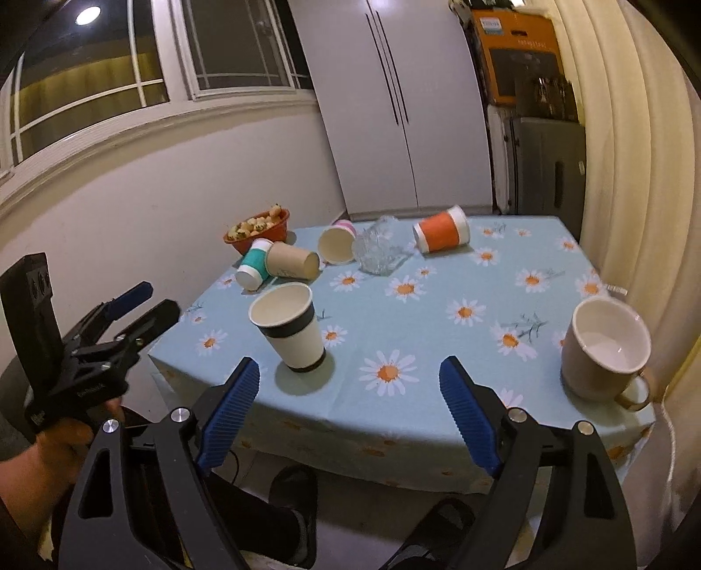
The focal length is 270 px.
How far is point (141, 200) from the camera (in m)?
0.597
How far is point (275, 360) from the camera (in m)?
0.345
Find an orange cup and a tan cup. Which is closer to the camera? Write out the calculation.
Orange cup: pixel (446, 230), depth ~ 42.8 cm
Tan cup: pixel (285, 260), depth ~ 48.0 cm
Comparison: 42.8 < 48.0
Closer to the camera: orange cup
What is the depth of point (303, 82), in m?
1.331
